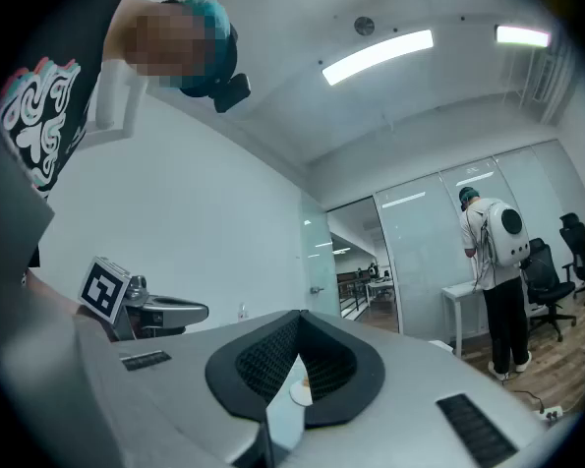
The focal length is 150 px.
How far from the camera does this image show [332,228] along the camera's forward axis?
2.898 meters

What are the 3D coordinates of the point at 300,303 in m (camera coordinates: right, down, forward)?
(0.080, 0.747, 1.506)

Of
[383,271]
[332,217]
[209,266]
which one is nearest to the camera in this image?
[209,266]

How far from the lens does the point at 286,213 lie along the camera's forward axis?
173.3cm

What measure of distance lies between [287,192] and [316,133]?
3.923 feet

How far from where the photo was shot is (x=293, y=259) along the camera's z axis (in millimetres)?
1619

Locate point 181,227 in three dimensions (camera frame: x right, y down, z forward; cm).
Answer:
(-71.5, -4.1, 83.6)

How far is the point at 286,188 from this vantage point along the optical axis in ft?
6.144

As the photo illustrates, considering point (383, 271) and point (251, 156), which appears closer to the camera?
point (251, 156)

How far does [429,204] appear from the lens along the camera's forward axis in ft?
5.046

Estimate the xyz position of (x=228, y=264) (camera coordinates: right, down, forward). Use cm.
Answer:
(-47.0, 22.7, 103.6)

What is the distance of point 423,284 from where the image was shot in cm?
142.9

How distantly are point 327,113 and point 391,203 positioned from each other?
1.618m

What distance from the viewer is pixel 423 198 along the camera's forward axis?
5.240ft

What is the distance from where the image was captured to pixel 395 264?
1707 millimetres

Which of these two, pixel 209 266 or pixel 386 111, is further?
pixel 386 111

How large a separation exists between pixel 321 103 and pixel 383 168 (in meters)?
1.363

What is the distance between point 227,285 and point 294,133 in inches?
91.19

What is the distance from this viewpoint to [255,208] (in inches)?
54.18

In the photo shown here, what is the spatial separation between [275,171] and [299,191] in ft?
1.565

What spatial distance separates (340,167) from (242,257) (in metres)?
2.316

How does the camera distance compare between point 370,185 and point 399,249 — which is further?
point 370,185

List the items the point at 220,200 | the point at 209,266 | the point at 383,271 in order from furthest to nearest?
1. the point at 383,271
2. the point at 220,200
3. the point at 209,266
